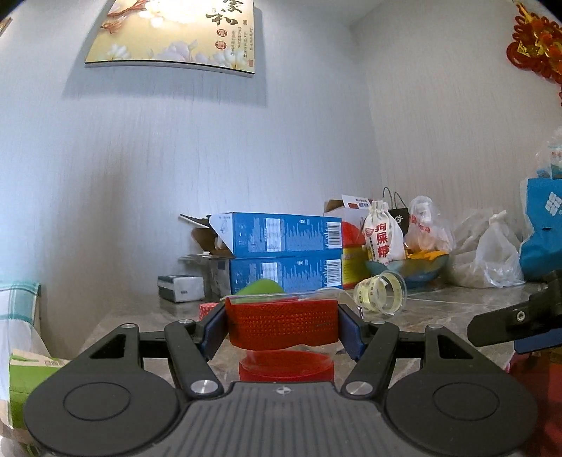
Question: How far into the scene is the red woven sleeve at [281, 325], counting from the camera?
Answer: 0.128 m.

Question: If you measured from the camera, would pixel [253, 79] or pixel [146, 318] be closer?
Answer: Pixel [146, 318].

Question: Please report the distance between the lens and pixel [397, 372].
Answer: 0.197 m.

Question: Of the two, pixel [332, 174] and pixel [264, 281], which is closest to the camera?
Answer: Pixel [264, 281].

